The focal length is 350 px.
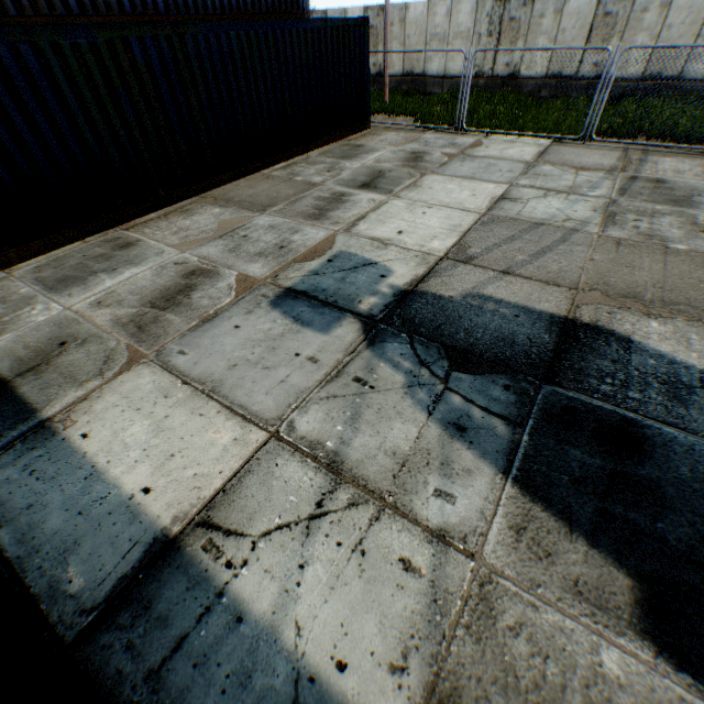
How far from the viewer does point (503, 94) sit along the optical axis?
15812mm

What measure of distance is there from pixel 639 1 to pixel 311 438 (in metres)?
20.8

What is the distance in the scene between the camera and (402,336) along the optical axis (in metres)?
4.30

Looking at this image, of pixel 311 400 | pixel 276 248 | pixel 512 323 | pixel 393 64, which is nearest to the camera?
pixel 311 400

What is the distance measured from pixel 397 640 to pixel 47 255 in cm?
794

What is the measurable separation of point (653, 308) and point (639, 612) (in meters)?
3.76

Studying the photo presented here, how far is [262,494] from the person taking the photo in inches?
114

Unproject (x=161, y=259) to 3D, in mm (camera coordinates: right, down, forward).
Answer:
(-3291, -1603, 6070)

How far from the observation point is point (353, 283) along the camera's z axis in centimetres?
524

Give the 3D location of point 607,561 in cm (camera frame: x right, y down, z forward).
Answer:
(177, 145, 244)

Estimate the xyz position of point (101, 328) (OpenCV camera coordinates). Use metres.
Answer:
(-3.32, -0.31, 4.67)

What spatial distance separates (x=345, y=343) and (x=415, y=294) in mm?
1398

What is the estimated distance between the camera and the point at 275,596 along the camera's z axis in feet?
7.77

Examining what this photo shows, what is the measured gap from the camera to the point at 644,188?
7.57 m

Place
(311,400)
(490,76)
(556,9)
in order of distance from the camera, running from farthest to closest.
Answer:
(490,76)
(556,9)
(311,400)

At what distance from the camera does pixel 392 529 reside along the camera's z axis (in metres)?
2.65

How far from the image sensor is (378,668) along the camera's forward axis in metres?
2.08

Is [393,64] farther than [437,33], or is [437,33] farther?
[393,64]

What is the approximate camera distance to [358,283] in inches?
206

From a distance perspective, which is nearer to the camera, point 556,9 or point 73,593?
point 73,593

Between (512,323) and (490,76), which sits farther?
(490,76)

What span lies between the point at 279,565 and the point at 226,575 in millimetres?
377

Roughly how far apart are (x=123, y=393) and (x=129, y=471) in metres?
1.05
